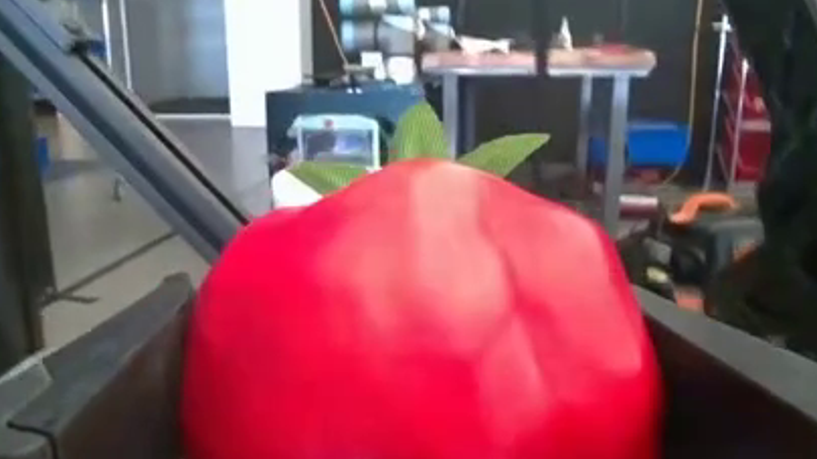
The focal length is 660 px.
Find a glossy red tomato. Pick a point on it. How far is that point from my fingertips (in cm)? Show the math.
Where the fingertips would meet: at (418, 311), depth ≈ 10.9 cm
Glossy red tomato: at (423, 377), depth ≈ 7.4 cm
Forward = object depth - fingertip depth = 7.4 - 10.9 = -3.5 cm
Right of the fingertips ≈ -0.3 cm
Down from the fingertips ≈ 0.1 cm
Total distance = sqrt(forward^2 + right^2 + down^2) = sqrt((-3.5)^2 + (-0.3)^2 + 0.1^2) = 3.5 cm
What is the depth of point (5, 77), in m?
0.285
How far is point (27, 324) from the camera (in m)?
0.300
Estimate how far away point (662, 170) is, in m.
3.428
